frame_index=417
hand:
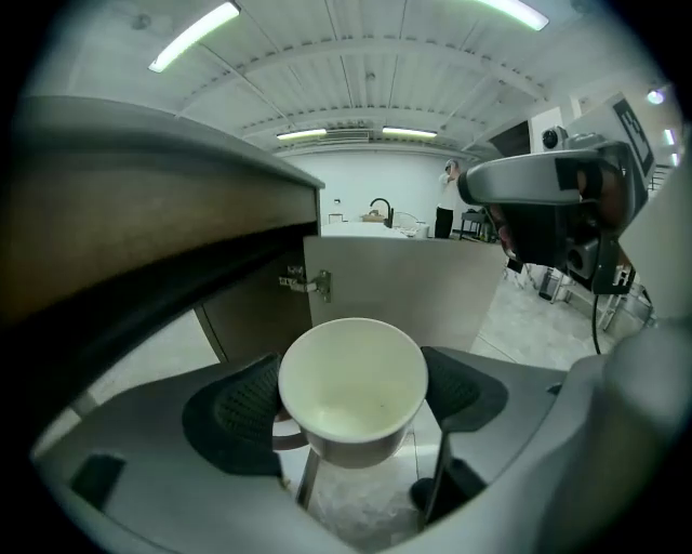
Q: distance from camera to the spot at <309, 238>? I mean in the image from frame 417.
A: Roughly 27 centimetres from the viewpoint.
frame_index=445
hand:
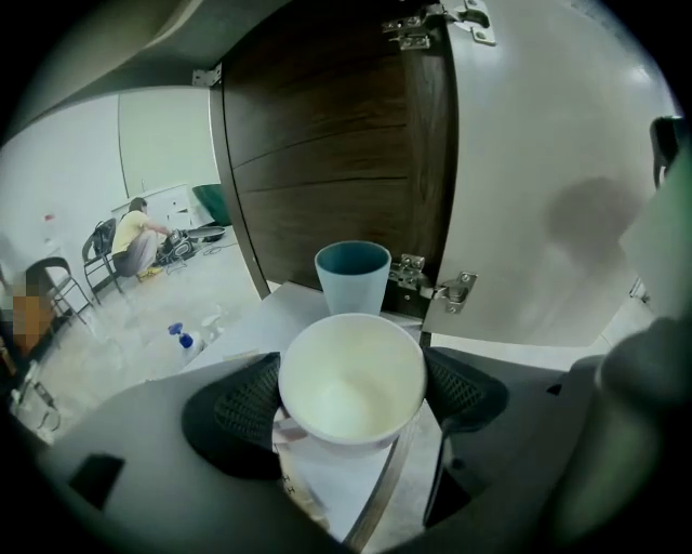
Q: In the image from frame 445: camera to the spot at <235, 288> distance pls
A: Roughly 77 centimetres from the viewpoint.
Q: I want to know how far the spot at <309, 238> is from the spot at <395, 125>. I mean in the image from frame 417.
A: approx 458 centimetres
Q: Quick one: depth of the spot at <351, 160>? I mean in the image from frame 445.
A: About 19 centimetres.
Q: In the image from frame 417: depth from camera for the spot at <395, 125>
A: I'd say 302 centimetres.
